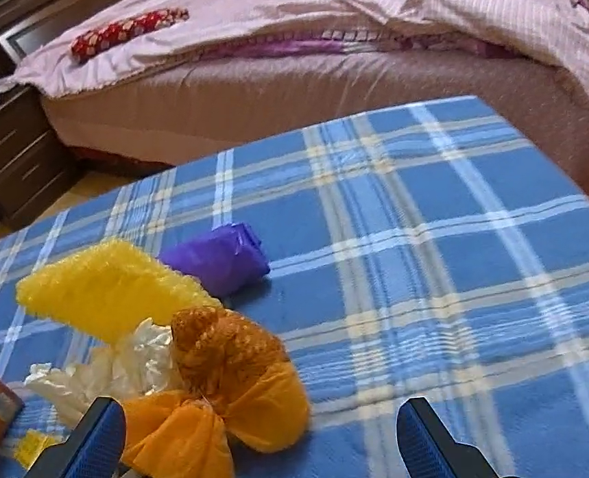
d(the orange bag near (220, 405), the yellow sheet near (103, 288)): 5.7 centimeters
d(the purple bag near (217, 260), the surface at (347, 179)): 10.1 centimeters
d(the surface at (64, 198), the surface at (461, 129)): 173.6 centimeters
